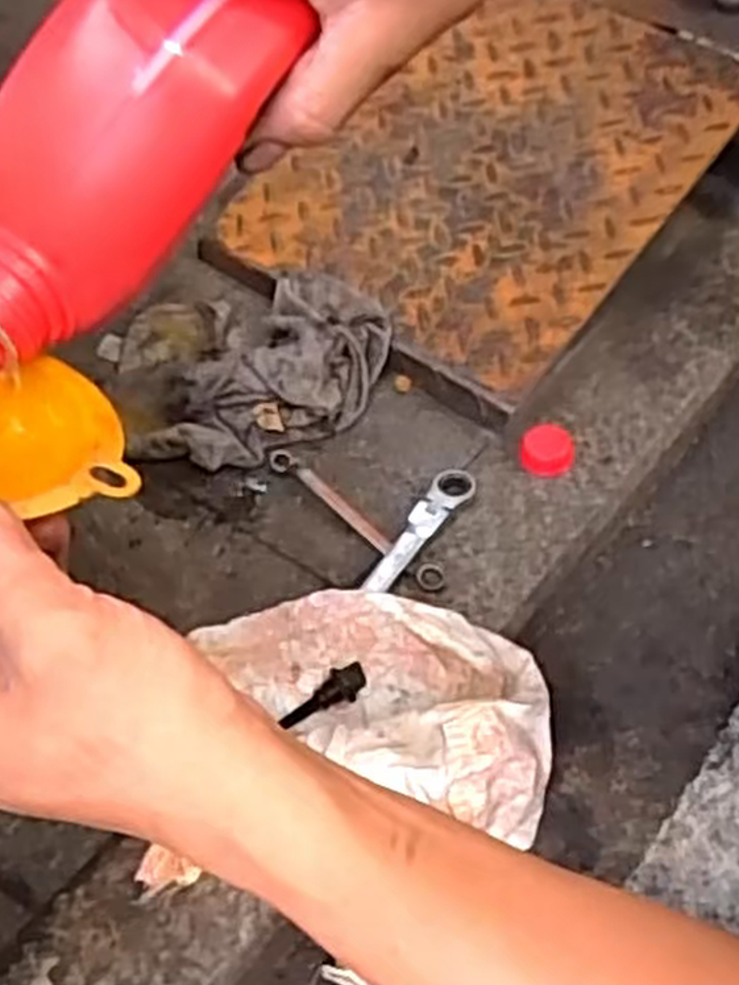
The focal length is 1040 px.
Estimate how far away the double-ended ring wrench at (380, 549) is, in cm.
82.8
